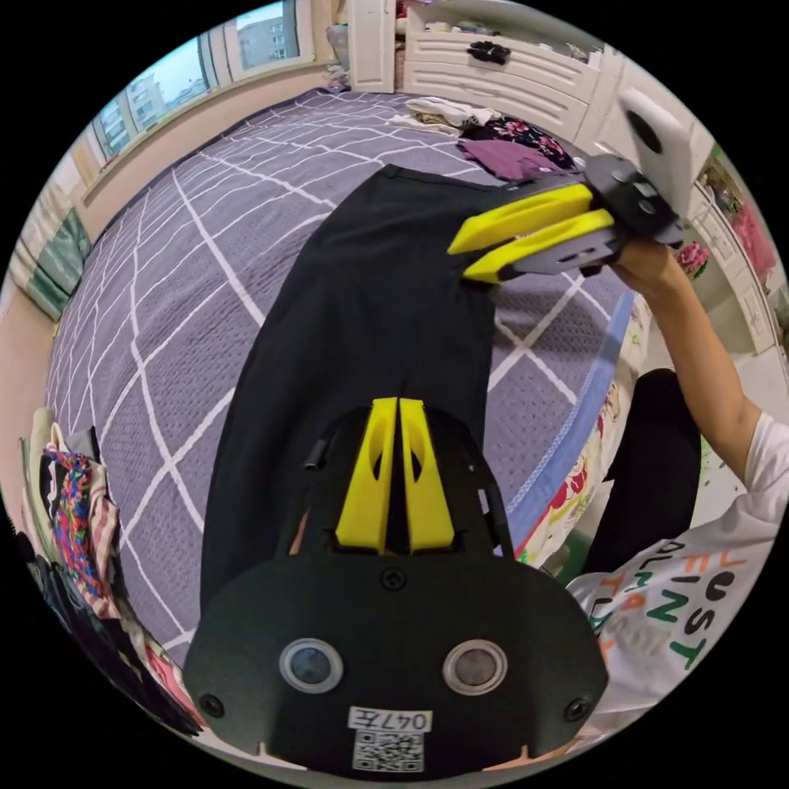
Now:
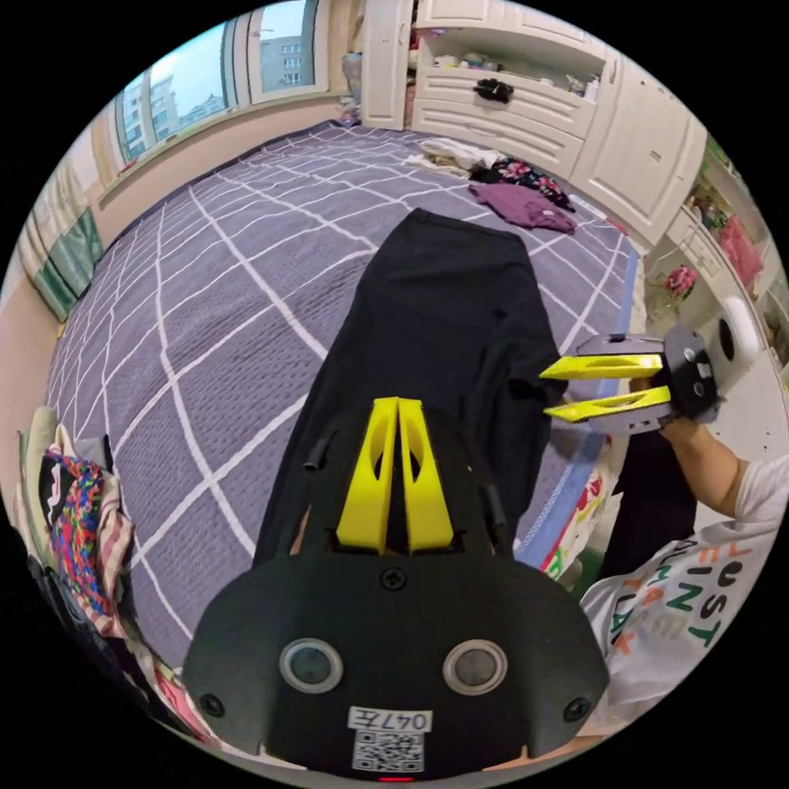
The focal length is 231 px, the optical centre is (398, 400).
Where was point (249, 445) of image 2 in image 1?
[200, 428]
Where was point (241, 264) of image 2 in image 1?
[205, 242]
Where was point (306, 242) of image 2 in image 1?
[268, 211]
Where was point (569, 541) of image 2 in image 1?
[541, 542]
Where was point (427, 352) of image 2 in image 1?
[376, 320]
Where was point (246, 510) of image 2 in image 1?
[199, 493]
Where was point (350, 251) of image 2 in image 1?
[310, 215]
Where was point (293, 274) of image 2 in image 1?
[252, 246]
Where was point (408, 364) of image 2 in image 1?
[353, 335]
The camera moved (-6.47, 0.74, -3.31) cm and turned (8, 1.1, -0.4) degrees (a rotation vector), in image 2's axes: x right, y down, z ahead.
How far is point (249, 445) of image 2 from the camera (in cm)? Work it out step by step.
Match in image 1: (200, 428)
Lens distortion: too large to triangulate
Depth ≈ 23.2 cm
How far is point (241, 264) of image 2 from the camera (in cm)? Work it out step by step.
Match in image 1: (205, 242)
Lens distortion: too large to triangulate
Depth ≈ 35.6 cm
